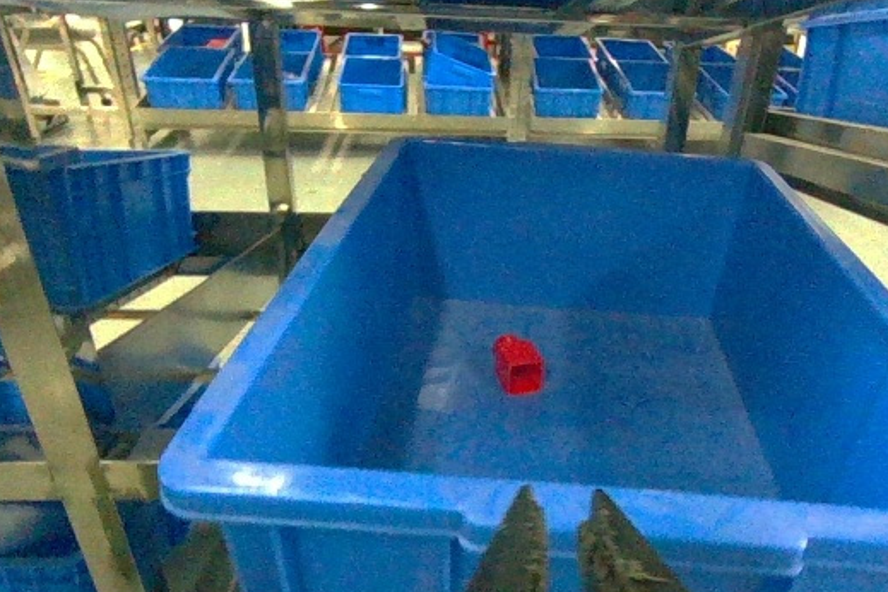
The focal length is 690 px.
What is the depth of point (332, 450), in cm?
43.3
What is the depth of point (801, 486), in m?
0.464
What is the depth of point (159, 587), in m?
0.618
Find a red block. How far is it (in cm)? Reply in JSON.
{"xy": [517, 360], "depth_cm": 60.3}
